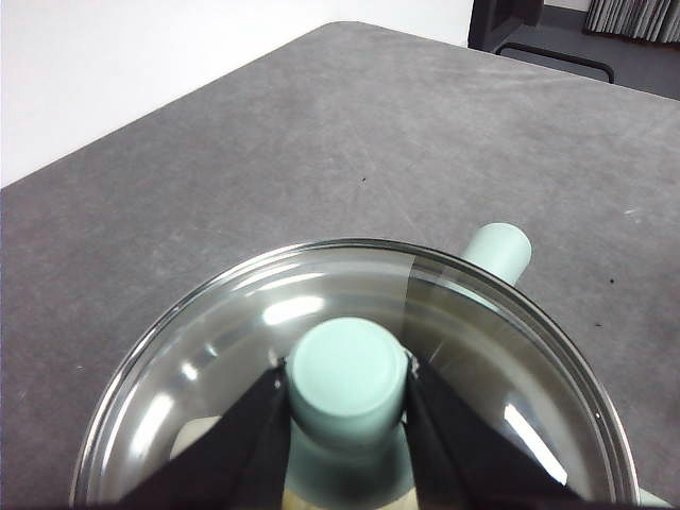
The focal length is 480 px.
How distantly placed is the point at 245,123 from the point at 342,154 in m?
0.130

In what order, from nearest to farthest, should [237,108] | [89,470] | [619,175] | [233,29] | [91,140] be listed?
[89,470]
[619,175]
[91,140]
[237,108]
[233,29]

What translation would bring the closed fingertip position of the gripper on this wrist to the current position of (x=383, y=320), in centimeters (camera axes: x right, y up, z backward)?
(1.3, 0.4, -7.0)

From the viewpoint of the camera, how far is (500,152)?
1.741ft

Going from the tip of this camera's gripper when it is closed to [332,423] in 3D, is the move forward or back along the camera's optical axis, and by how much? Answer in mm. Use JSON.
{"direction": "back", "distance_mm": 20}

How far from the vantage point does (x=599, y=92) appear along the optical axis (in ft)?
2.065

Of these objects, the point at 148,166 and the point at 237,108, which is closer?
the point at 148,166

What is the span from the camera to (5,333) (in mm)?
354

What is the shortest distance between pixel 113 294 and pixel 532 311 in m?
0.325

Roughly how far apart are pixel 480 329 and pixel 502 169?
14.36 inches

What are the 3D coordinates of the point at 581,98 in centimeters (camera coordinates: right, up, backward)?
(29.8, 20.1, -61.9)

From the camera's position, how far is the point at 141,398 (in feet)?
0.529

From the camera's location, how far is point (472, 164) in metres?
0.514

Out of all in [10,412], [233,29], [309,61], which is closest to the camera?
[10,412]

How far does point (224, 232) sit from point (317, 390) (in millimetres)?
347

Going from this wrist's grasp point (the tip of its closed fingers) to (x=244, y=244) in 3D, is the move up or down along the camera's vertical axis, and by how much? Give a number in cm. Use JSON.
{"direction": "up", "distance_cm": 3.9}

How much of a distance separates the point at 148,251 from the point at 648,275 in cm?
41.9

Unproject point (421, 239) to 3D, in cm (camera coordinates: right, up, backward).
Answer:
(6.5, 1.4, -43.0)

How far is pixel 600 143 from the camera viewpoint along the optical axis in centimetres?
54.2

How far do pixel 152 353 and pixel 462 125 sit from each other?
0.488 m

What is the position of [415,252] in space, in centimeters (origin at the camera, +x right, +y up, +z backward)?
(2.7, 0.1, -19.4)

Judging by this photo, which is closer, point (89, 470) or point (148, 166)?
point (89, 470)

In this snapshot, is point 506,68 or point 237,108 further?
point 506,68

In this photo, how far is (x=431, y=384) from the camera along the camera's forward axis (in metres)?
0.101

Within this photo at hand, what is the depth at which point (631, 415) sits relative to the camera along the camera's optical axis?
312 mm

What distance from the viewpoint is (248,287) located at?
0.189 metres

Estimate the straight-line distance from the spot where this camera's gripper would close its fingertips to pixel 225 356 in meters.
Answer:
0.075
